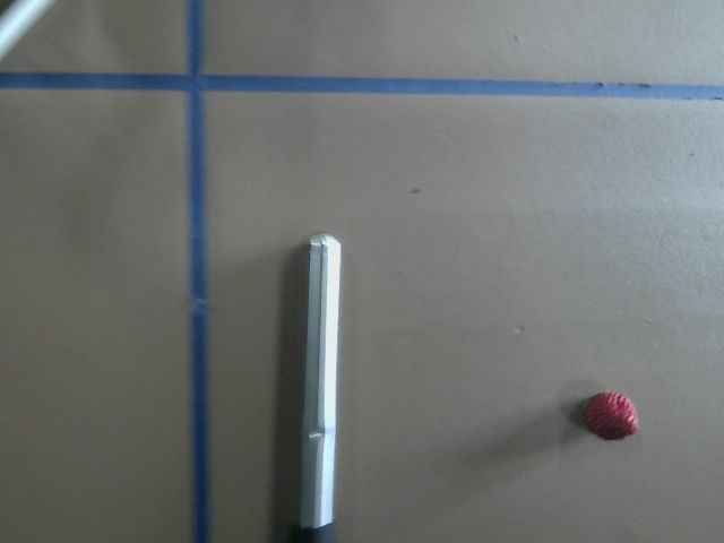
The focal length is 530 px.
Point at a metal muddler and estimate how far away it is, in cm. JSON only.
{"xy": [320, 384], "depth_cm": 31.5}
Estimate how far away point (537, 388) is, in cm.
35.4
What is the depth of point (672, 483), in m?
0.37
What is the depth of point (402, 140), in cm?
33.7
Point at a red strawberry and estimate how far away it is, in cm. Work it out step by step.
Pixel: (611, 416)
Endpoints: (611, 393), (611, 439)
Span in pixels = 439 - 393 = 46 px
Actual span ~ 3.1 cm
Distance = focal length * actual span / span in pixels = 530 * 3.1 / 46 = 35.7 cm
